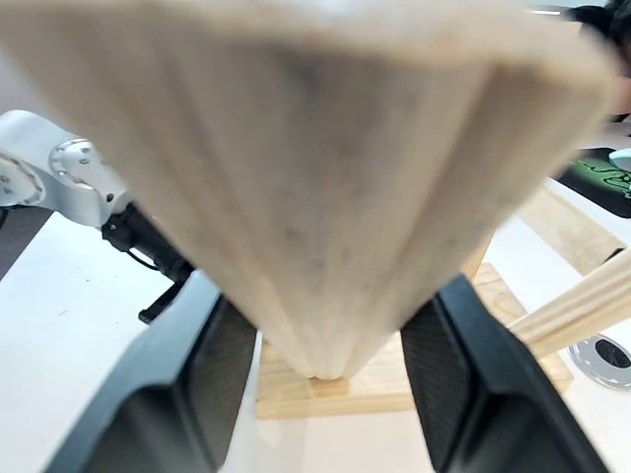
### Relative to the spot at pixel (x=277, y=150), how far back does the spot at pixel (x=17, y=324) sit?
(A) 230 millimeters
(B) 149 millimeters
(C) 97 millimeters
(A) 230 millimeters

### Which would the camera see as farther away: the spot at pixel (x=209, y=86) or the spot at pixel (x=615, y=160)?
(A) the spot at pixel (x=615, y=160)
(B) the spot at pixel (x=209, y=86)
(A) the spot at pixel (x=615, y=160)

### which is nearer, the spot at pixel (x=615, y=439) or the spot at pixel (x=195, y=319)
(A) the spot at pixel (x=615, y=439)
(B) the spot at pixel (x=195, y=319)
(B) the spot at pixel (x=195, y=319)

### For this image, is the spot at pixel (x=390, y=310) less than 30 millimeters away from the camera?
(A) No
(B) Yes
(A) No

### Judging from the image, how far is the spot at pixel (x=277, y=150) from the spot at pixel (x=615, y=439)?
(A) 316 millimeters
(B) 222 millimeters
(A) 316 millimeters

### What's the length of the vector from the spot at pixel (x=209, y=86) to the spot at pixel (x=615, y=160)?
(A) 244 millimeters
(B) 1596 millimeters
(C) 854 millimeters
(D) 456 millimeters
(C) 854 millimeters

